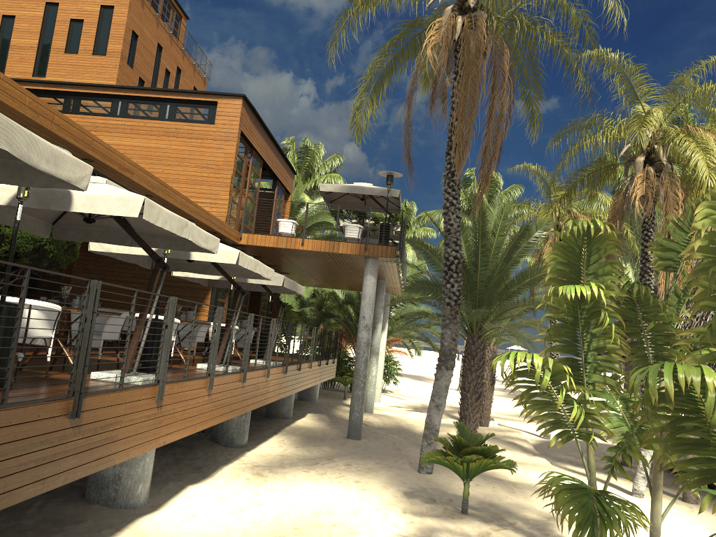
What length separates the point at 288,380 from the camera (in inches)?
564

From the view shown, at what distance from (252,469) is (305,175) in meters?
32.7

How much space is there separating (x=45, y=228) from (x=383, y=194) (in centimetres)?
1084

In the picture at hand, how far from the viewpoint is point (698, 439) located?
4105mm

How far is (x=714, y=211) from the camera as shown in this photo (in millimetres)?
4103

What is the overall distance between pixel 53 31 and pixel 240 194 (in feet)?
50.6

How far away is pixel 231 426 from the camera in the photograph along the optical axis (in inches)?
519

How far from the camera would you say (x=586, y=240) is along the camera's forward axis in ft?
20.4

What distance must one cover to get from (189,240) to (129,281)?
921cm

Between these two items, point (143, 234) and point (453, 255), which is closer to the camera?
point (143, 234)

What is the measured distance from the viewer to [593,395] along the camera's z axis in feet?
25.9

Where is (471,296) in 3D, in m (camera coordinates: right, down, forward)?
(2.60, 0.90, 14.18)

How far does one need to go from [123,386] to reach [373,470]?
7.13 m

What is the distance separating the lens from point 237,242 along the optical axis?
16683 millimetres

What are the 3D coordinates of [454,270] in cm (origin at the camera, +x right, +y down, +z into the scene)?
(203, 29, 1301)

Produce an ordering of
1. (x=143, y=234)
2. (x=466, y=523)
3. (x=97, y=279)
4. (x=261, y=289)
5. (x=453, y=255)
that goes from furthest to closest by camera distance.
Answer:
(x=97, y=279) → (x=261, y=289) → (x=453, y=255) → (x=466, y=523) → (x=143, y=234)

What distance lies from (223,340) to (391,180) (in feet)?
27.4

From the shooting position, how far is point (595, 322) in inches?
245

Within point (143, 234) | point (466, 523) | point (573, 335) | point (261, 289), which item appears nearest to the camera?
point (573, 335)

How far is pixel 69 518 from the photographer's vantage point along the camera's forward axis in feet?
24.4

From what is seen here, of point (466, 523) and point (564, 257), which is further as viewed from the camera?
point (466, 523)

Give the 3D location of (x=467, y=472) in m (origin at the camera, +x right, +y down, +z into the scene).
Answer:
(1.72, 3.39, 9.74)
